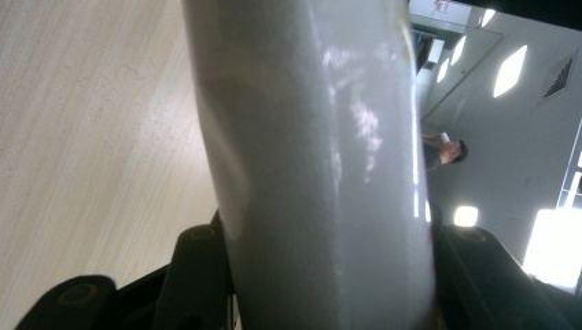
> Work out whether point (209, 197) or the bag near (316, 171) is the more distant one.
point (209, 197)
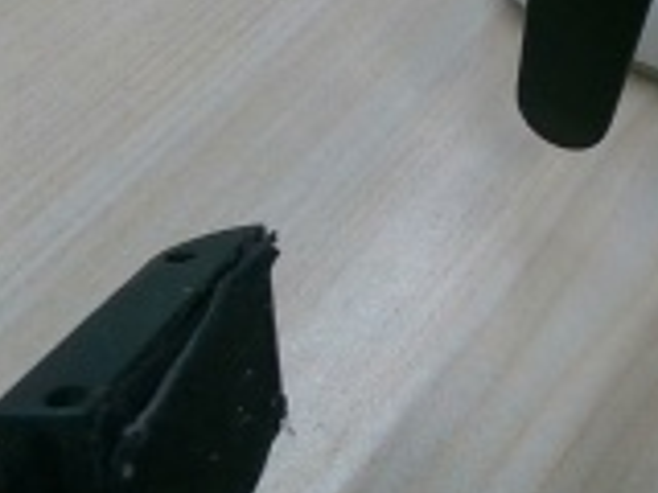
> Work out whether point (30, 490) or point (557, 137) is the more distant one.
point (557, 137)
